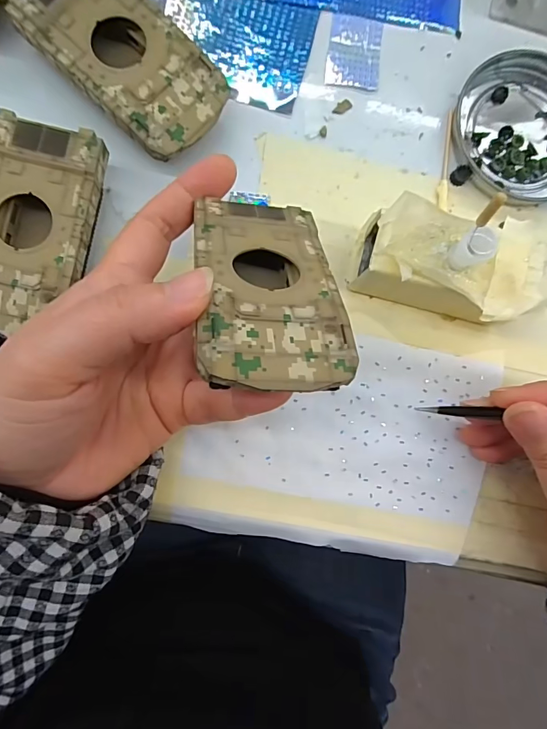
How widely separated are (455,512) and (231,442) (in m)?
0.12

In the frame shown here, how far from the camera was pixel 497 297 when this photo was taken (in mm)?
191

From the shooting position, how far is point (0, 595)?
0.547 feet

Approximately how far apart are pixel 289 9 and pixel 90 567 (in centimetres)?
29.4

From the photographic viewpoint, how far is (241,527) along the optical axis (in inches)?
7.93

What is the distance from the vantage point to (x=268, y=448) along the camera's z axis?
206 millimetres

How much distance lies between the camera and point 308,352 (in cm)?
13.0

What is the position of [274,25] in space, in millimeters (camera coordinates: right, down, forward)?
(0, -176, 233)

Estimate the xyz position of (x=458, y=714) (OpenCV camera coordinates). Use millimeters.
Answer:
(427, 812, 905)

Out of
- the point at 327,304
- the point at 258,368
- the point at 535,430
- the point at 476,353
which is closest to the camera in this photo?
the point at 258,368

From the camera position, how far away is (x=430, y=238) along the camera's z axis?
0.19 m

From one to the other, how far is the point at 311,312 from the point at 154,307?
50 millimetres

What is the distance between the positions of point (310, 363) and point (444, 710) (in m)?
1.20

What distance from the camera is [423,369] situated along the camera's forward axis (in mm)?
218

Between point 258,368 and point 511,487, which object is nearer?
point 258,368

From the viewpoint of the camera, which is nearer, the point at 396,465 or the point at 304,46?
the point at 396,465

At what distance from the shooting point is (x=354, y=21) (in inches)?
9.39

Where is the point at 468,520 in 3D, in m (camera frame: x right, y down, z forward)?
(0.100, 0.081, 0.210)

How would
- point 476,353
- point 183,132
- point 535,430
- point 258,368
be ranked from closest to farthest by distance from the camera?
point 258,368 → point 535,430 → point 183,132 → point 476,353

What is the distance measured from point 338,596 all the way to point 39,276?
13.17 inches

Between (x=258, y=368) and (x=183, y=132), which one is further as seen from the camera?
(x=183, y=132)

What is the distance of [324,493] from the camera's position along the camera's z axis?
0.20m

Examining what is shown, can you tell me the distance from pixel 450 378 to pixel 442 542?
0.278ft
